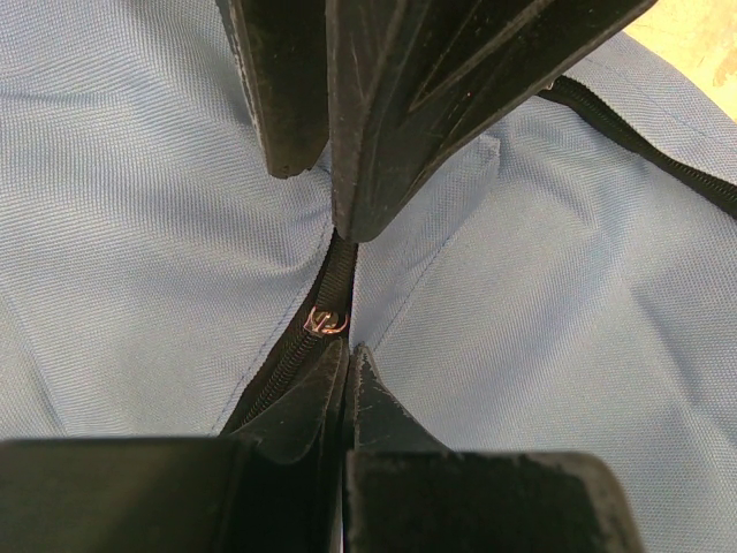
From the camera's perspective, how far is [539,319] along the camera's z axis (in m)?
0.179

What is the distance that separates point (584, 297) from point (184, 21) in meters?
0.176

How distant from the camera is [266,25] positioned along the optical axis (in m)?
0.082

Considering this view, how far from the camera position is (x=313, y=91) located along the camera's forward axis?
0.335ft

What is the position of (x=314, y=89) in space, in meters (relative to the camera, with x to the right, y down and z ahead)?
(-0.014, -0.044, 0.102)

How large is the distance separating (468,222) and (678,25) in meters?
0.138

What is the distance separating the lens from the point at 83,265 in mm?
144

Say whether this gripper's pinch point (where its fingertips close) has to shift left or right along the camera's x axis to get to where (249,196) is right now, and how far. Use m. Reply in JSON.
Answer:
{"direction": "left", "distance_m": 0.033}

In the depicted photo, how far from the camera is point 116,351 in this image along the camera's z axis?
15.0cm

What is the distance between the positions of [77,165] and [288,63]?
0.091 meters

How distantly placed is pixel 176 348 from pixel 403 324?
0.267 feet

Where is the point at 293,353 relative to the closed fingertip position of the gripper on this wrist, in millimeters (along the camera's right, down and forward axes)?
(-20, 0, 2)

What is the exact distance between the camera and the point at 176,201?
0.143m

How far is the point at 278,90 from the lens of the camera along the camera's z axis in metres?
0.095

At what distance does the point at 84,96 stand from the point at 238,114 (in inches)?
1.98

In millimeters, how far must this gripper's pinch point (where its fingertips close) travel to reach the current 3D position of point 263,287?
37

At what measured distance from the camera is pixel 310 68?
0.097 metres

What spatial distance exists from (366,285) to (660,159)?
0.121 metres

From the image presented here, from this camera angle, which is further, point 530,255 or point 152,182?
point 530,255

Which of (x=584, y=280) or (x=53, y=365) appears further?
(x=584, y=280)

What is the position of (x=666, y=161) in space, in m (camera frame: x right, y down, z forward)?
(0.109, -0.044, 0.166)

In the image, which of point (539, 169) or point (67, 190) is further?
point (539, 169)

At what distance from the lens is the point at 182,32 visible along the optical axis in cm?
14.4

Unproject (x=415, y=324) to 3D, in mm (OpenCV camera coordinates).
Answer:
(15, 17, 173)

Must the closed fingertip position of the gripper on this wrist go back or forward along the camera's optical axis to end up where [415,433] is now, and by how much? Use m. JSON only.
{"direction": "back", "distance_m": 0.070}
